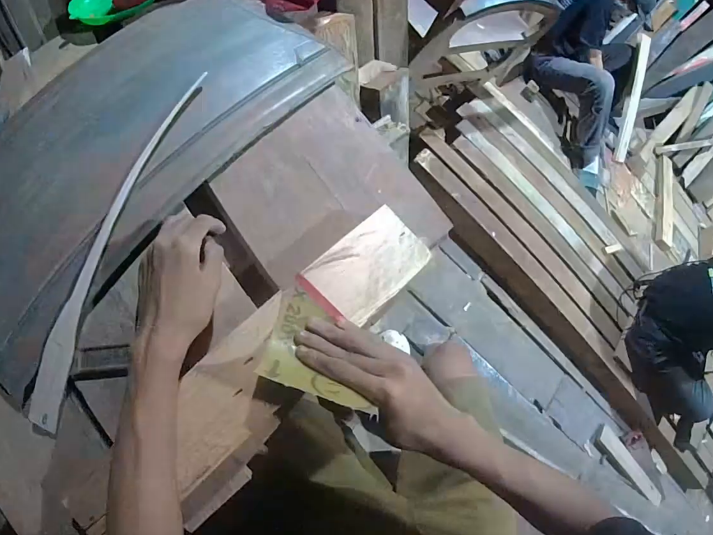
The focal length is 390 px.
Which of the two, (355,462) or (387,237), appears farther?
(355,462)

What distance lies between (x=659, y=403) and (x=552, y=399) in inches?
20.86

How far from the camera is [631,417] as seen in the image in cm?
118.0

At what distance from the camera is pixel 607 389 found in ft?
3.862

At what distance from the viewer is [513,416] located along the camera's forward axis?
1045 mm

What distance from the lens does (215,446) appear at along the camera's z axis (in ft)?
0.981

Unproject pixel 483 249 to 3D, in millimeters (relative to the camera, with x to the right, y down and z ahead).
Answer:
(398, -59, 1193)

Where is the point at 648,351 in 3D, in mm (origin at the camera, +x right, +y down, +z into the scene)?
(1060, 301, 1121)

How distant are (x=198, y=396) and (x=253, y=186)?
23.2 cm

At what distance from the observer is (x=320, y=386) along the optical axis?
305 mm

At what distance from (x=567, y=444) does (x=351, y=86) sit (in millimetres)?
1273

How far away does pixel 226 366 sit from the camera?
32.9 cm

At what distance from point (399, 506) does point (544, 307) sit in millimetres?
942

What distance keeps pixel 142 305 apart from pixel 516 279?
1125mm

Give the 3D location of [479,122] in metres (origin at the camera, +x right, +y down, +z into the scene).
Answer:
(0.417, -0.516, 1.266)

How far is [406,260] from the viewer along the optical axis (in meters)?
0.406

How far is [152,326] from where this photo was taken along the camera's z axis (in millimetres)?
290

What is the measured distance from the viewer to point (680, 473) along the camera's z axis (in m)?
1.187

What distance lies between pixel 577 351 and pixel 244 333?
4.028 ft
